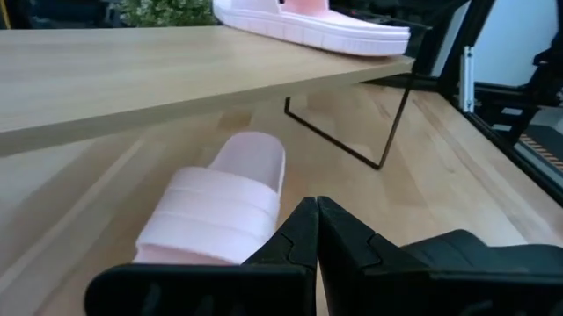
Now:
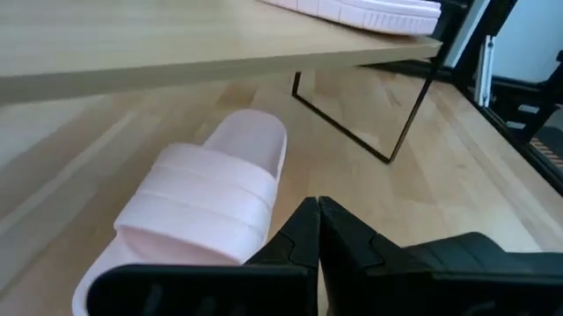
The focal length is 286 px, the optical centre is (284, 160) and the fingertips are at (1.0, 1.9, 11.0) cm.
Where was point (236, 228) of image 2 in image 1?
[245, 239]
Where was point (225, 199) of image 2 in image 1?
[234, 214]
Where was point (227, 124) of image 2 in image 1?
[229, 146]
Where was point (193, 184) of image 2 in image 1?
[205, 203]
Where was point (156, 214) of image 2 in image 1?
[174, 231]
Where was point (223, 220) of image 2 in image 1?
[234, 233]
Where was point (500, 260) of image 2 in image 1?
[487, 255]
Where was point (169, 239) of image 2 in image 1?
[188, 253]
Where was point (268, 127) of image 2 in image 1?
[267, 146]
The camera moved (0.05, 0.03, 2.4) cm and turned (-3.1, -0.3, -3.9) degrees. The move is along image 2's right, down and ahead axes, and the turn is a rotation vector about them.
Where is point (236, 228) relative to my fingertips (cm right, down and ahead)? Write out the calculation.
Same point in image 1: (245, 239)
Lens distortion: small
Without the rotation = (245, 239) rotated by (3.1, 0.3, 3.9) degrees = (242, 220)
Parallax in y = 220 - 228 = -8 px, too small to triangulate
Estimated depth ≈ 18.0 cm
Right of the camera = (x - centre x) · depth / focal length = (236 - 284) · 18.0 / 286 = -3.0 cm
Down from the camera = (y - centre y) · depth / focal length = (228 - 160) · 18.0 / 286 = 4.3 cm
From the fingertips = (right, down, depth) - fingertips = (-3.0, 4.3, 18.0) - (1.0, 1.9, 11.0) = (-4.0, 2.4, 7.0) cm
Between the fingers? no
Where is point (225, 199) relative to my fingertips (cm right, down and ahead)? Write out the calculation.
Same point in image 1: (234, 214)
Lens distortion: small
Without the rotation = (234, 214) rotated by (3.1, 0.3, 3.9) degrees = (233, 195)
Parallax in x = 233 - 225 = 8 px, too small to triangulate
Estimated depth ≈ 18.9 cm
Right of the camera = (x - centre x) · depth / focal length = (225 - 284) · 18.9 / 286 = -3.9 cm
Down from the camera = (y - centre y) · depth / focal length = (199 - 160) · 18.9 / 286 = 2.6 cm
From the fingertips = (right, down, depth) - fingertips = (-3.9, 2.6, 18.9) - (1.0, 1.9, 11.0) = (-4.9, 0.7, 7.9) cm
Between the fingers? no
